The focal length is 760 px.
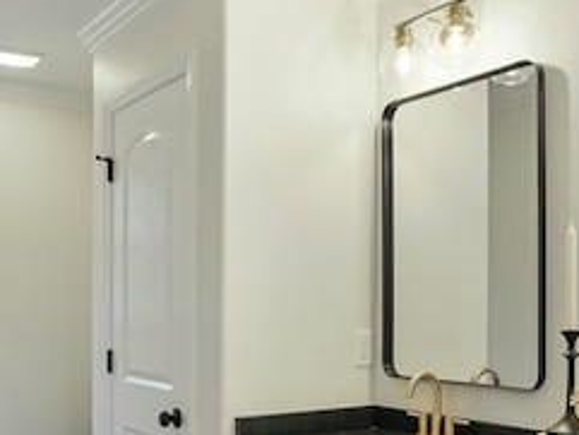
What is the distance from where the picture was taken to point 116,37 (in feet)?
9.97

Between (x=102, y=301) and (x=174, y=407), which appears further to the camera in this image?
(x=102, y=301)

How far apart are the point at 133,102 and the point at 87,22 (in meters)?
0.49

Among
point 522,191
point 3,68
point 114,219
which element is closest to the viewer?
point 522,191

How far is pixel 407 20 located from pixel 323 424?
1335 millimetres

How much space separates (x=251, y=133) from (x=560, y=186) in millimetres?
902

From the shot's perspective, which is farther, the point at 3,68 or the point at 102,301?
the point at 3,68

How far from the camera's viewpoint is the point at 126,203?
291 centimetres

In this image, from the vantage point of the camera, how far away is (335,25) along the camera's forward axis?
8.67 ft

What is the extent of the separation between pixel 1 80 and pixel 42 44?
595mm

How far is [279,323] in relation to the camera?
2.40 m

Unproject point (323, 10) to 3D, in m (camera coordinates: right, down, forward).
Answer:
(0.10, -0.67, 2.62)

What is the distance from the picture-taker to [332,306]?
2.54 metres

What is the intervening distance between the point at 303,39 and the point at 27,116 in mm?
1976

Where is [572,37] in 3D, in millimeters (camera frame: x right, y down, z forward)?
(744, -466, 2163)

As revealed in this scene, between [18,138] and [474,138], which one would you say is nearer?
[474,138]

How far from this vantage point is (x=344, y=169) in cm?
260

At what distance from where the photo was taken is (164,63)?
8.79 feet

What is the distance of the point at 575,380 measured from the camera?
6.66 feet

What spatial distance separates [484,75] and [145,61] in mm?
1199

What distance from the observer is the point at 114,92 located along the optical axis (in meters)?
3.02

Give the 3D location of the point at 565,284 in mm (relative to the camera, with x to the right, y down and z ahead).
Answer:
(731, 187, 2081)

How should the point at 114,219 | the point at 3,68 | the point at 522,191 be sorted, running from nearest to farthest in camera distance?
the point at 522,191 < the point at 114,219 < the point at 3,68
